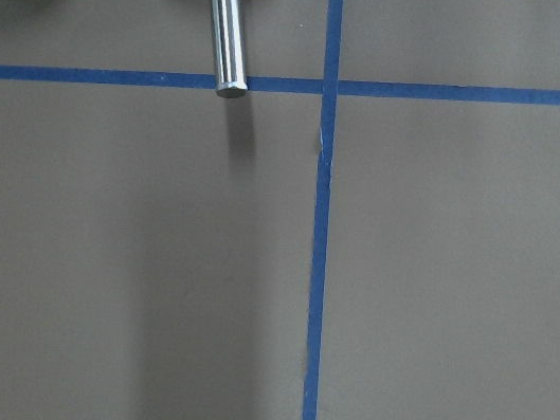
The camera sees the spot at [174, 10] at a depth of 347mm.
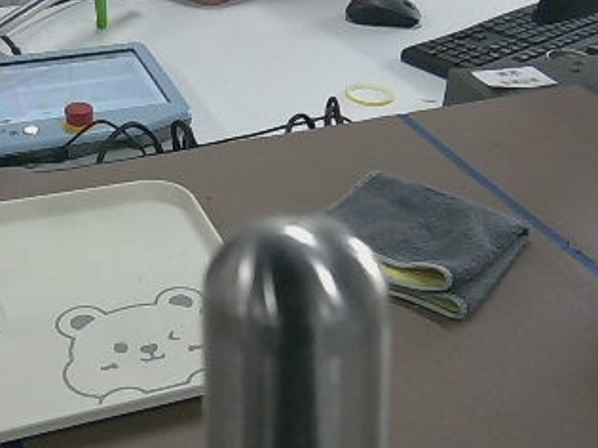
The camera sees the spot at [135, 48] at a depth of 1083mm.
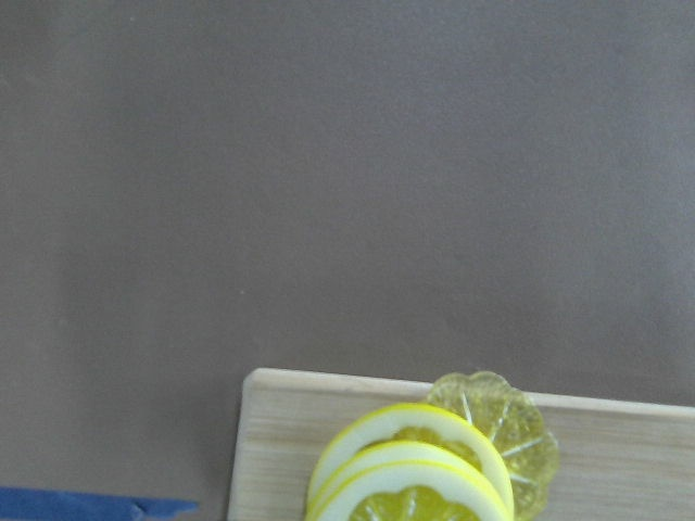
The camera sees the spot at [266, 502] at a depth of 153mm.
